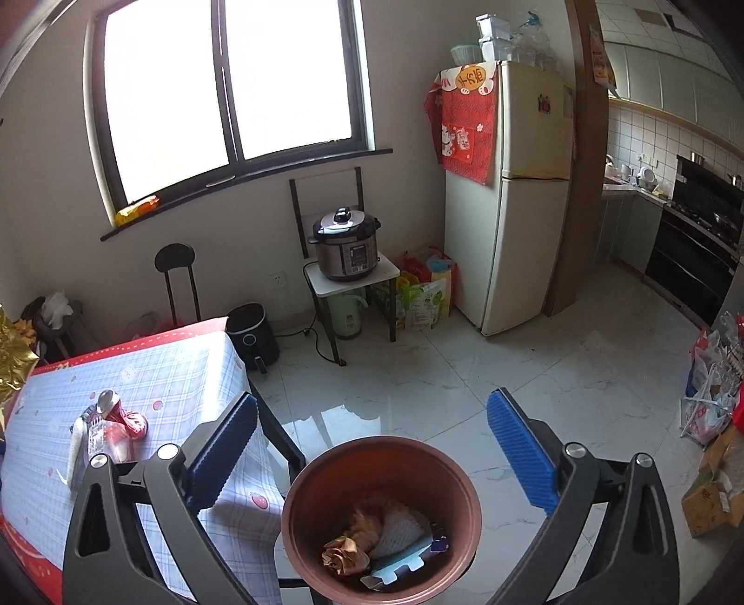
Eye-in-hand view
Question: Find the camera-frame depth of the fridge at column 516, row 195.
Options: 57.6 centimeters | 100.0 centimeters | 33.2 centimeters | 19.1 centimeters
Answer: 100.0 centimeters

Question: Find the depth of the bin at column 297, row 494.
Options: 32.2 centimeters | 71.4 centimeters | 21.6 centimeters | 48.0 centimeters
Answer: 32.2 centimeters

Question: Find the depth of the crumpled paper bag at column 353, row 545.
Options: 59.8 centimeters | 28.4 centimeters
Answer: 28.4 centimeters

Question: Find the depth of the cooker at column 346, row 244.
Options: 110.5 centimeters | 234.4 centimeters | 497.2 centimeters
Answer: 110.5 centimeters

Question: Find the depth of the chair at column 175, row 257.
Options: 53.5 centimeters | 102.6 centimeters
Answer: 102.6 centimeters

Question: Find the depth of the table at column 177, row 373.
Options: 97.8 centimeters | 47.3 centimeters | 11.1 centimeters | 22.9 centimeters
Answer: 47.3 centimeters

